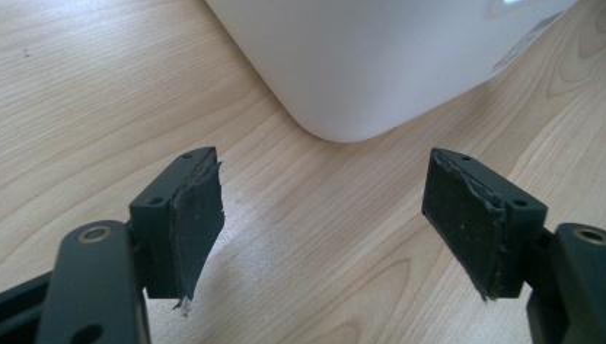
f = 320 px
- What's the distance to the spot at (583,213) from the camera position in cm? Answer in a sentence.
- The camera is separated from the spot at (583,213) by 19 cm.
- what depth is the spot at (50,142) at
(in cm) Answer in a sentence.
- Measured from the camera, the spot at (50,142) is 15 cm away.
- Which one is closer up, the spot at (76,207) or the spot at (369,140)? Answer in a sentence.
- Between the spot at (76,207) and the spot at (369,140), the one that comes first in depth is the spot at (76,207).
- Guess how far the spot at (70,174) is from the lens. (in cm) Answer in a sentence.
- The range from the camera to the spot at (70,174) is 14 cm.
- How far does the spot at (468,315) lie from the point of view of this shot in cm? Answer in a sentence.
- The camera is separated from the spot at (468,315) by 14 cm.
